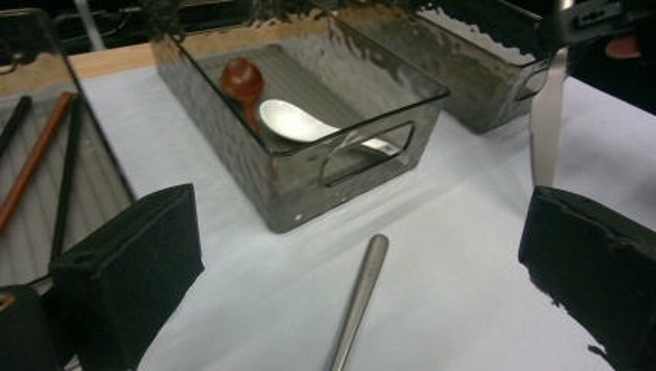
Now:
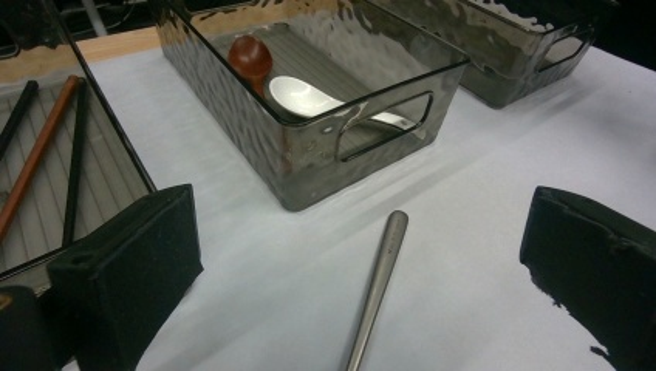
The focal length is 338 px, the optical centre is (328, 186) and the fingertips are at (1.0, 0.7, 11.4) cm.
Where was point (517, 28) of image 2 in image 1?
[498, 60]
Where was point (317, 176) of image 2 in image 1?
[302, 200]
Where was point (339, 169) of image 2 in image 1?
[324, 193]
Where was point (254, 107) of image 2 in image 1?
[243, 133]
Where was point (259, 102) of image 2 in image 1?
[247, 130]
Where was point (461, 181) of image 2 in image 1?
[442, 205]
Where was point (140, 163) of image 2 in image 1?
[129, 182]
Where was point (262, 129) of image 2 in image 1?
[250, 154]
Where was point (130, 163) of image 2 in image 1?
[119, 182]
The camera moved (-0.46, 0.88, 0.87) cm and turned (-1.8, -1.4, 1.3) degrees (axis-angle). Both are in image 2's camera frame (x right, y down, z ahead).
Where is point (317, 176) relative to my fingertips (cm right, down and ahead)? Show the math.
Same point in image 1: (302, 200)
Lens distortion: small
With the camera's turn undone = (302, 200) rotated by (1.8, 1.4, -1.3) degrees = (311, 190)
Shift in y = 190 − 176 = 14 px
Pixels from centre = 190 − 186 = 4 px
Depth = (focal length × move down − pixels from centre × move ahead) ÷ shift = (338 × 0.88 − 4 × 0.87) ÷ 14 = (297.44 − 3.48) ÷ 14 = 293.96 ÷ 14 = 21.0 cm
Right of the camera = (x − centre x) × depth ÷ focal length = (317 − 328) × 21.0 ÷ 338 = -0.7 cm
Down from the camera = (y − centre y) × depth ÷ focal length = (176 − 186) × 21.0 ÷ 338 = -0.6 cm
Offset = (right, down, depth) − fingertips = (-0.7, -0.6, 21.0) − (1.0, 0.7, 11.4) = (-1.7, -1.3, 9.6) cm
Between the fingers? no
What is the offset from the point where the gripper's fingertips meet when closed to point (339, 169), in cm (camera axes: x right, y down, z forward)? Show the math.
Same point in image 1: (324, 193)
Lens distortion: small
With the camera's turn undone = (324, 193) rotated by (1.8, 1.4, -1.3) degrees = (332, 182)
Shift in y = 182 − 169 = 13 px
Pixels from centre = 182 − 186 = -4 px
Depth = (focal length × move down − pixels from centre × move ahead) ÷ shift = (338 × 0.88 − (-4) × 0.87) ÷ 13 = (297.44 − (-3.48)) ÷ 13 = 300.92 ÷ 13 = 23.1 cm
Right of the camera = (x − centre x) × depth ÷ focal length = (339 − 328) × 23.1 ÷ 338 = 0.8 cm
Down from the camera = (y − centre y) × depth ÷ focal length = (169 − 186) × 23.1 ÷ 338 = -1.2 cm
Offset = (right, down, depth) − fingertips = (0.8, -1.2, 23.1) − (1.0, 0.7, 11.4) = (-0.2, -1.9, 11.7) cm
Between the fingers? no
